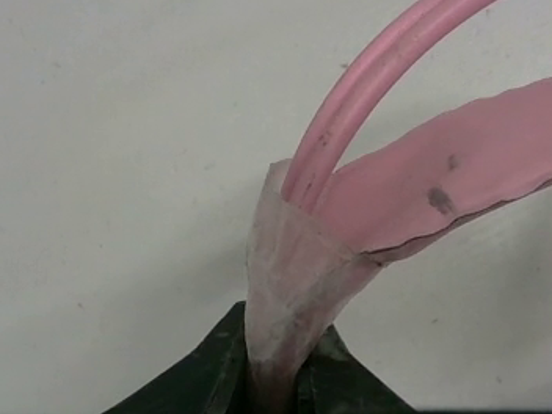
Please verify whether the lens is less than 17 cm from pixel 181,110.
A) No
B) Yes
A)
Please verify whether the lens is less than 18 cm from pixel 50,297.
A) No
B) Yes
A)
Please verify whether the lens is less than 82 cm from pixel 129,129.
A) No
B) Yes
B)
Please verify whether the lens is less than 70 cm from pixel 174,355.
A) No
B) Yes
B)
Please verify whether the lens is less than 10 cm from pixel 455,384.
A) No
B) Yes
A)
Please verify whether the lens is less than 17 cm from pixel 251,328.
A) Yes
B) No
A)
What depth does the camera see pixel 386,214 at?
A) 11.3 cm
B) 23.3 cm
A)
